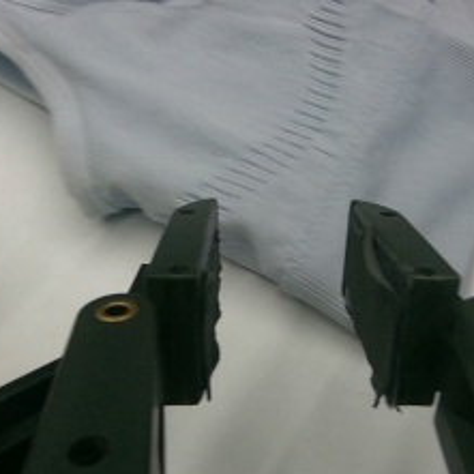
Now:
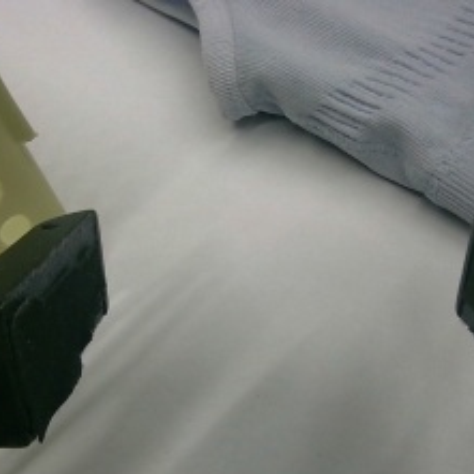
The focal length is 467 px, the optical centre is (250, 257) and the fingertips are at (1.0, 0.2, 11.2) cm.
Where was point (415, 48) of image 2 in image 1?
[259, 144]
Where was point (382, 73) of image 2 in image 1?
[231, 172]
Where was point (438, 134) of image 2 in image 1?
[283, 230]
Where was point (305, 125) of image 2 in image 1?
[165, 222]
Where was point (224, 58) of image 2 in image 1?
[78, 164]
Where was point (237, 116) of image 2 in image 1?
[100, 215]
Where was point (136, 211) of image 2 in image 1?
[5, 323]
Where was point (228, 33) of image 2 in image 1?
[81, 137]
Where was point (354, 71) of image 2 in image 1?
[204, 171]
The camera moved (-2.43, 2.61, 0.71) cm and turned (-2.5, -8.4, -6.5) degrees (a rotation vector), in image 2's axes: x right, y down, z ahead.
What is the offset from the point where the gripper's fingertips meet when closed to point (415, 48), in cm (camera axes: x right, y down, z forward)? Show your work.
Match in image 1: (259, 144)
Lens distortion: small
Without the rotation = (259, 144) rotated by (2.5, 8.4, 6.5) degrees = (343, 126)
Shift in y = 126 − 48 = 78 px
Pixels from centre = 126 − 257 = -131 px
Depth = (focal length × move down − pixels from centre × move ahead) ÷ shift = (467 × 2.61 − (-131) × 0.71) ÷ 78 = (1218.87 − (-93.01)) ÷ 78 = 1311.88 ÷ 78 = 16.8 cm
Right of the camera = (x − centre x) × depth ÷ focal length = (415 − 250) × 16.8 ÷ 467 = 5.9 cm
Down from the camera = (y − centre y) × depth ÷ focal length = (48 − 257) × 16.8 ÷ 467 = -7.5 cm
Offset = (right, down, depth) − fingertips = (5.9, -7.5, 16.8) − (1.0, 0.2, 11.2) = (4.9, -7.7, 5.6) cm
Between the fingers? no
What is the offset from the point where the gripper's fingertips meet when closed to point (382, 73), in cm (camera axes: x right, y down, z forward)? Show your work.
Match in image 1: (231, 172)
Lens distortion: small
Without the rotation = (231, 172) rotated by (2.5, 8.4, 6.5) degrees = (311, 152)
Shift in y = 152 − 73 = 79 px
Pixels from centre = 152 − 257 = -105 px
Depth = (focal length × move down − pixels from centre × move ahead) ÷ shift = (467 × 2.61 − (-105) × 0.71) ÷ 79 = (1218.87 − (-74.55)) ÷ 79 = 1293.42 ÷ 79 = 16.4 cm
Right of the camera = (x − centre x) × depth ÷ focal length = (382 − 250) × 16.4 ÷ 467 = 4.6 cm
Down from the camera = (y − centre y) × depth ÷ focal length = (73 − 257) × 16.4 ÷ 467 = -6.5 cm
Offset = (right, down, depth) − fingertips = (4.6, -6.5, 16.4) − (1.0, 0.2, 11.2) = (3.6, -6.7, 5.2) cm
Between the fingers? no
